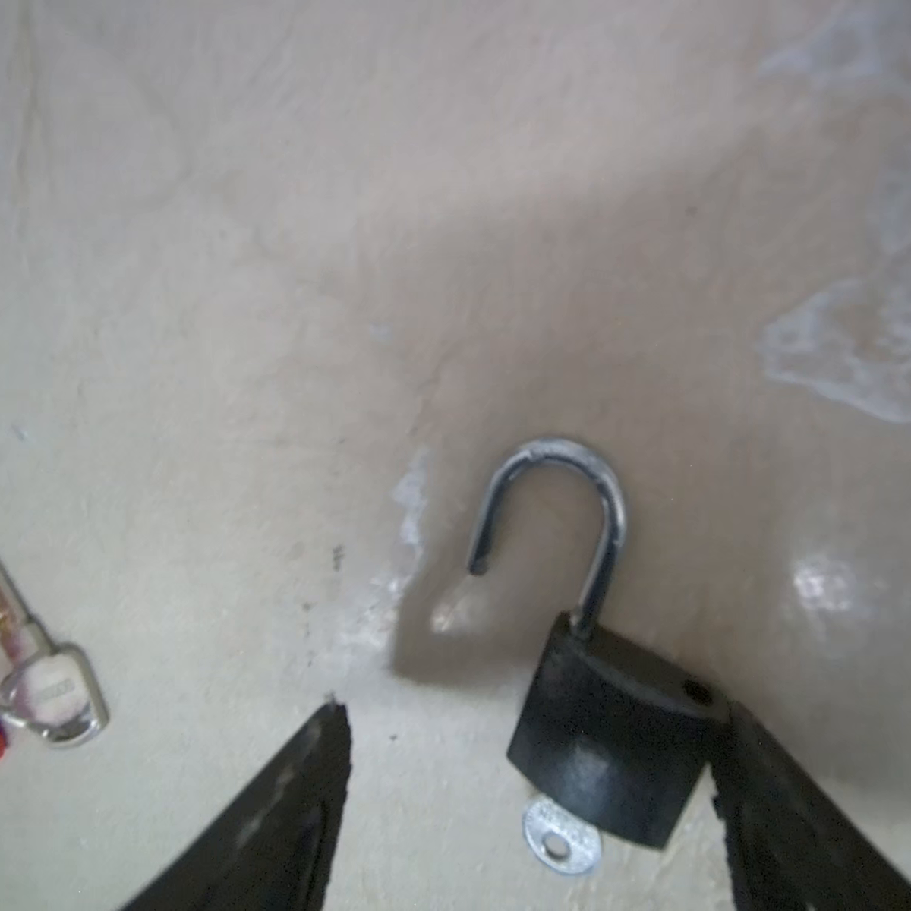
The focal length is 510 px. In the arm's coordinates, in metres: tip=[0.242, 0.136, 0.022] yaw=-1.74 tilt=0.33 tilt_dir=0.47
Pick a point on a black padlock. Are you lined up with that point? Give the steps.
Black padlock: at (622, 723)
Spot straight below the gripper: (525, 742)
Offset right in the image ≈ 0.018 m
Offset up in the image ≈ 0.010 m
Image right, in the arm's axes = (cos(yaw), sin(yaw)) = (cos(-1.74), sin(-1.74)) = (-0.168, -0.986)
Image up, in the arm's axes = (-sin(yaw), cos(yaw)) = (0.986, -0.168)
Move = offset right × image right + offset up × image up = 0.018 × (-0.168, -0.986) + 0.010 × (0.986, -0.168) = (0.007, -0.019) m
Goal = tip + move = (0.242, 0.136) + (0.007, -0.019) = (0.249, 0.117) m
Length of the move = √(0.007² + (-0.019)²) = 0.02025 m
Lined up (within 0.02 m)? 0.02025 ≥ 0.02, so no
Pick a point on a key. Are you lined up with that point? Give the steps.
Key: at (50, 694)
Spot straight below the gripper: (525, 742)
Offset right in the image ≈ -0.118 m
Offset up in the image ≈ -0.011 m, after correcting for the viewing angle (in raw pixels, the point is above the landing spot)
Image right, in the arm's axes = (cos(yaw), sin(yaw)) = (cos(-1.74), sin(-1.74)) = (-0.168, -0.986)
Image up, in the arm's axes = (-sin(yaw), cos(yaw)) = (0.986, -0.168)
Move = offset right × image right + offset up × image up = -0.118 × (-0.168, -0.986) + (-0.011) × (0.986, -0.168) = (0.009, 0.118) m
Goal = tip + move = (0.242, 0.136) + (0.009, 0.118) = (0.251, 0.254) m
Length of the move = √(0.009² + 0.118²) = 0.118 m
Lined up (within 0.02 m)? 0.118 ≥ 0.02, so no
